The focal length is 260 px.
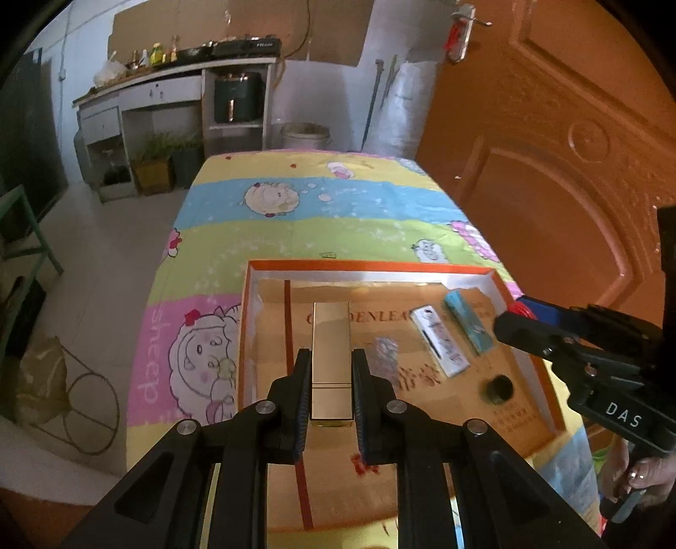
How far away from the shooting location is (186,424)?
0.211ft

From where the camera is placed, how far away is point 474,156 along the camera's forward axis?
51.0 cm

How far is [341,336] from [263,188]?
0.353 metres

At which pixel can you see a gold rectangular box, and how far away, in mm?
(332, 359), 114 mm

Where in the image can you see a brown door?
[571,148]

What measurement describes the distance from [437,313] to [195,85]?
4.542 ft

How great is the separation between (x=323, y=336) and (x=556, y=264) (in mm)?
565

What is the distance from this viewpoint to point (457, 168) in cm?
56.9

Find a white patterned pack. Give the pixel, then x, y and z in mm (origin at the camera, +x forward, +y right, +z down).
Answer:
[440, 340], at (234, 102, 50)

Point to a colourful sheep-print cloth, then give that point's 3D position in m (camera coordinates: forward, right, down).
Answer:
(296, 203), at (0.374, -0.057, -0.128)

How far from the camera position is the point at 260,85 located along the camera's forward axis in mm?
1023

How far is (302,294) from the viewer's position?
25.9 cm

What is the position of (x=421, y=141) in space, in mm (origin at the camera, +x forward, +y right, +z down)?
(635, 253, -425)

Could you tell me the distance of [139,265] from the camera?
919 millimetres

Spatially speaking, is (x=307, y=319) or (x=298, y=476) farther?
(x=307, y=319)

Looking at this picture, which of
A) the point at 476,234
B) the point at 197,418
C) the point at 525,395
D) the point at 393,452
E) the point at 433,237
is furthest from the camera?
the point at 476,234

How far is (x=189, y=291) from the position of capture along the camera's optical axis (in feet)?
0.806

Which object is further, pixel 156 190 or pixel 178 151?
pixel 156 190

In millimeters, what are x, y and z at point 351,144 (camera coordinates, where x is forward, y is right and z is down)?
(1689, 125, -1050)

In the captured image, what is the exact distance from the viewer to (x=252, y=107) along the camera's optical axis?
1078 millimetres

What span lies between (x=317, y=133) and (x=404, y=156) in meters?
0.526

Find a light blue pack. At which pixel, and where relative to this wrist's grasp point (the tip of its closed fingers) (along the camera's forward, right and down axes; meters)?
(469, 323), offset (0.125, 0.148, 0.003)

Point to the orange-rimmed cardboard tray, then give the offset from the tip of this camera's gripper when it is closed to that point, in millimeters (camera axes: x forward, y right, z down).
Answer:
[372,266], offset (136, 40, -58)
